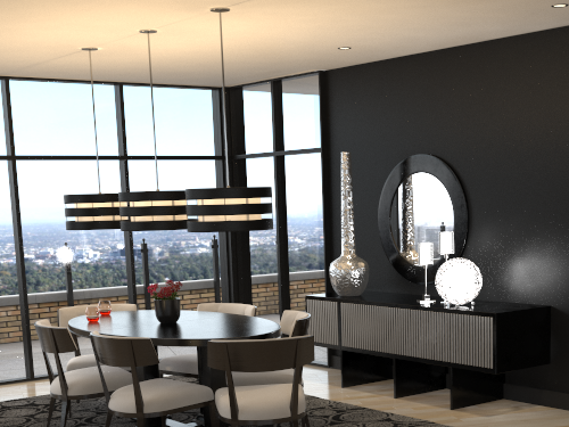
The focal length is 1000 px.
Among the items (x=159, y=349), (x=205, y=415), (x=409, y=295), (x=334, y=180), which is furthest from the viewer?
(x=159, y=349)

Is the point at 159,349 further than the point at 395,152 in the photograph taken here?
Yes

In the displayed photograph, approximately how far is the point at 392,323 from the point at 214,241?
3.19m

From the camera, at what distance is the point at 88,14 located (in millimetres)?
6463

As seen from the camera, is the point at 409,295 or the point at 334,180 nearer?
the point at 409,295

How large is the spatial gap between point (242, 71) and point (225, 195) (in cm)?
345

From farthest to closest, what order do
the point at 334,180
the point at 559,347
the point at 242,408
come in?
1. the point at 334,180
2. the point at 559,347
3. the point at 242,408

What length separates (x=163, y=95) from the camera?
1030 cm

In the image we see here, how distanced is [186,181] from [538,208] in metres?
4.14

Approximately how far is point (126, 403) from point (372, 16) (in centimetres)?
293

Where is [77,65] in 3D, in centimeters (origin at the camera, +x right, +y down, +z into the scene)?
(-170, -120, 876)

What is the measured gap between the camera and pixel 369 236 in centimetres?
901

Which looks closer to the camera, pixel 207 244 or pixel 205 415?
pixel 205 415

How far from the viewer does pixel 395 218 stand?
8.70 metres

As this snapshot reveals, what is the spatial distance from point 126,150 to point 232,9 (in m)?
3.84

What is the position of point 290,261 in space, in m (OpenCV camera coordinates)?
(0.06, 0.47, 9.97)

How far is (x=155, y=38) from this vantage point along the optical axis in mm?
7424

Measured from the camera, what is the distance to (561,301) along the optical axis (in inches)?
287

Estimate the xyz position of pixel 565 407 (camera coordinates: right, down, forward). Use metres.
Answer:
(2.08, 1.41, 7.22)

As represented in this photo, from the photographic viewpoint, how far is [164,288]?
7049 mm

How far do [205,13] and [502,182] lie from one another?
265 centimetres

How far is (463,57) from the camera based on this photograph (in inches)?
317

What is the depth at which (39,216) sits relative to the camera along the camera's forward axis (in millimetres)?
9534
